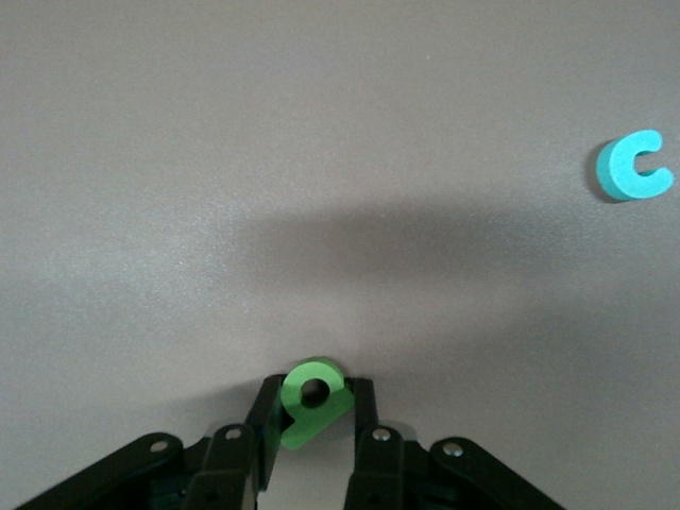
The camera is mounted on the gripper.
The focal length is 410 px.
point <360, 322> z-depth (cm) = 16
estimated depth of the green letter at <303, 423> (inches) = 6
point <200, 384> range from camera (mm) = 157
